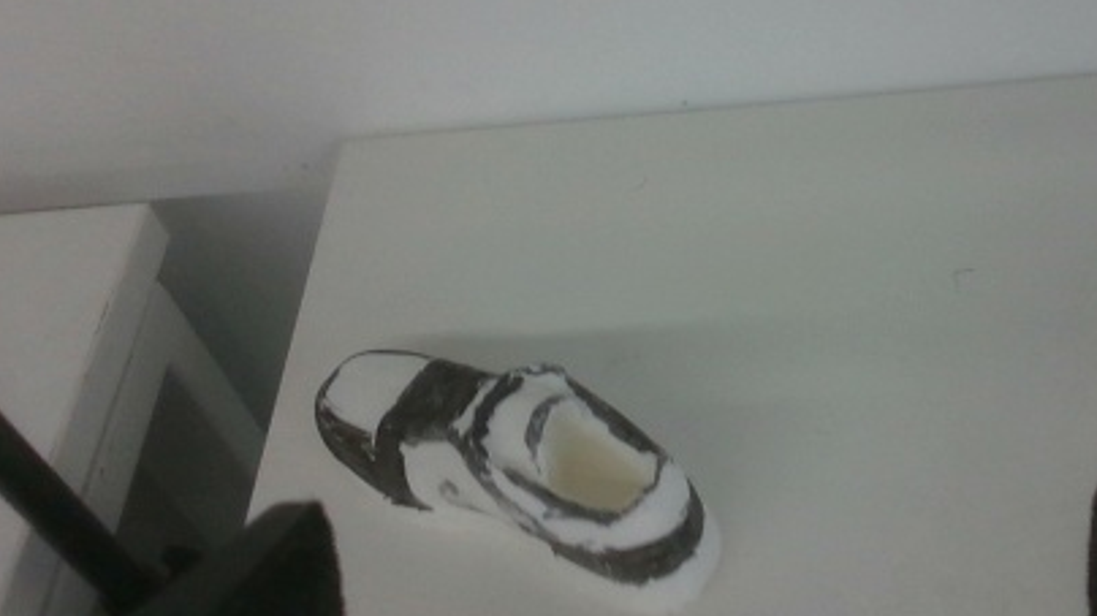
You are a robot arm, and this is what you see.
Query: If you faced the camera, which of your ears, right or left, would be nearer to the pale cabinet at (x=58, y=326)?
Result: Right
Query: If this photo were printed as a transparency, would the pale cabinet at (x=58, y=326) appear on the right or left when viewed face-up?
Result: Left
